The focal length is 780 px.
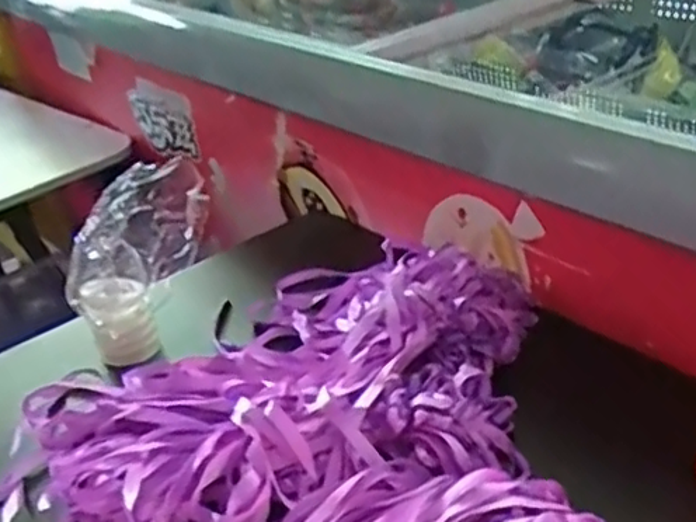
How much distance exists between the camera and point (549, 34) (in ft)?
4.43

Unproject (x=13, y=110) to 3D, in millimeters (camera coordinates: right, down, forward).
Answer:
(-648, -293, 1561)

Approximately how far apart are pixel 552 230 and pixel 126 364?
1.235ft

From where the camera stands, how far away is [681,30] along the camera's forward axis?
1.27 metres

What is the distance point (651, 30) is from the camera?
4.183ft

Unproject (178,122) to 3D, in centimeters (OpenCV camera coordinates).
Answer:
(-23.9, -19.6, 112.9)

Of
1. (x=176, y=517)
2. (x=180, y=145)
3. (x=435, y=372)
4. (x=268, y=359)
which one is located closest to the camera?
(x=176, y=517)

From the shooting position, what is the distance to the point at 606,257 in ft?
2.14

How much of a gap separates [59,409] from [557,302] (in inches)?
16.21

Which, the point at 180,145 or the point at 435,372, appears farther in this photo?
the point at 180,145

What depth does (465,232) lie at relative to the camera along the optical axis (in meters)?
0.73

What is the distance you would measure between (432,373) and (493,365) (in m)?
0.07

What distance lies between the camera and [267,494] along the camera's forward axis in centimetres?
48.4

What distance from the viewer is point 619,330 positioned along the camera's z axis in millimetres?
679

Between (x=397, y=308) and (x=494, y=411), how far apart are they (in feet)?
0.38

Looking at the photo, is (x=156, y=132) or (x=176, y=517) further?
(x=156, y=132)

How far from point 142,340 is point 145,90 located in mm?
592

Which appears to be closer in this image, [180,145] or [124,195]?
[124,195]

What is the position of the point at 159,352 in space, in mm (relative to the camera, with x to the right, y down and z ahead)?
(-164, 80, 693)

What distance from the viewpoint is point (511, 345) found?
1.971 ft

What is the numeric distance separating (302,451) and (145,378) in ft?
0.50

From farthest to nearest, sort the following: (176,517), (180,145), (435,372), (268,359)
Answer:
(180,145) > (268,359) > (435,372) > (176,517)

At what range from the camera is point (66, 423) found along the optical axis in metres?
0.57
